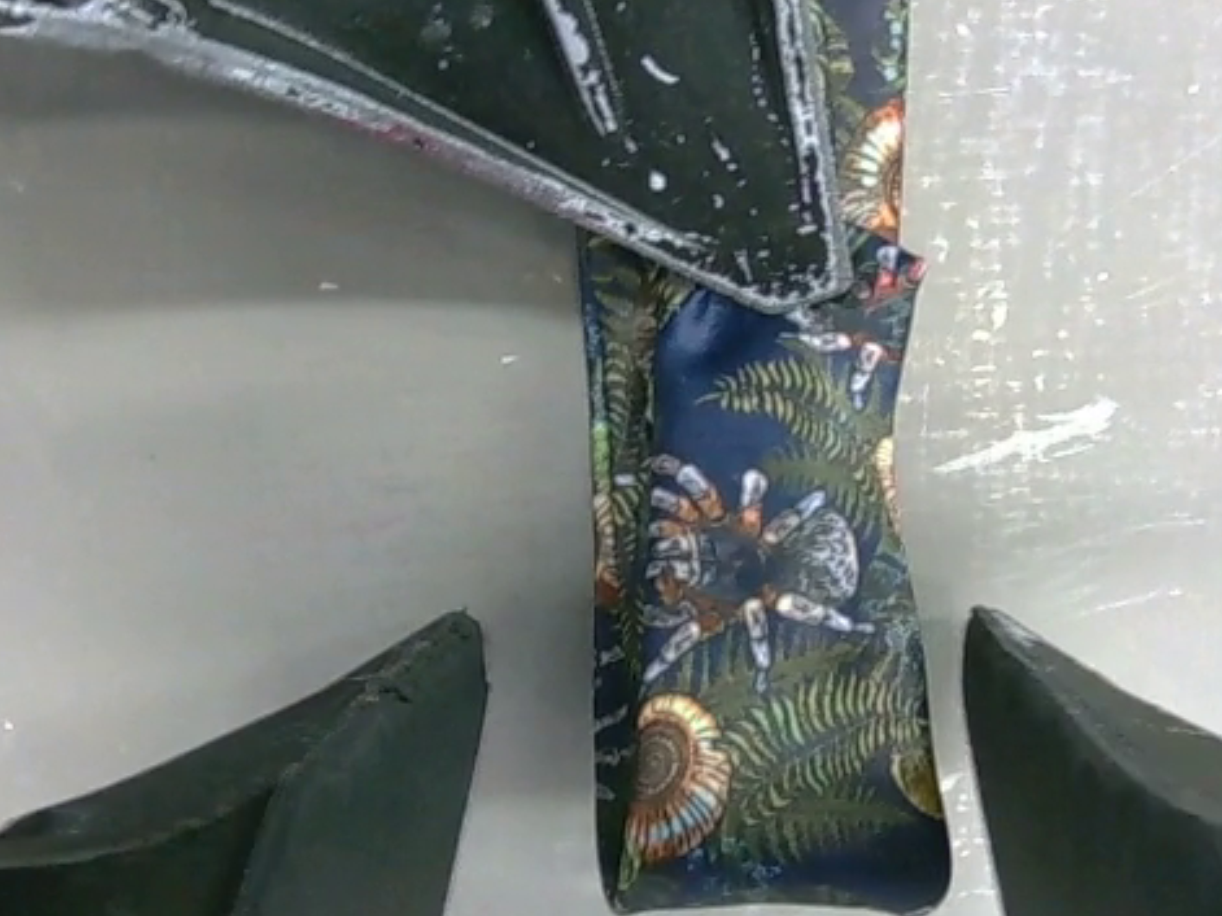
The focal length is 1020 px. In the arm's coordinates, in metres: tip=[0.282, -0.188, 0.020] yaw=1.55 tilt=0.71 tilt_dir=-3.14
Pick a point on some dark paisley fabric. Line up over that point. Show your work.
Dark paisley fabric: at (766, 771)
Spot straight below the gripper: (720, 638)
Offset right in the image ≈ 0.007 m
Offset up in the image ≈ -0.009 m
Image right, in the arm's axes = (cos(yaw), sin(yaw)) = (cos(1.55), sin(1.55)) = (0.021, 1.000)
Image up, in the arm's axes = (-sin(yaw), cos(yaw)) = (-1.000, 0.021)
Move = offset right × image right + offset up × image up = 0.007 × (0.021, 1.000) + (-0.009) × (-1.000, 0.021) = (0.009, 0.007) m
New position = tip + move = (0.282, -0.188) + (0.009, 0.007) = (0.291, -0.181) m
Length of the move = √(0.009² + 0.007²) = 0.011 m
Lined up before moving (within 0.02 m)? 0.011 < 0.02, so yes
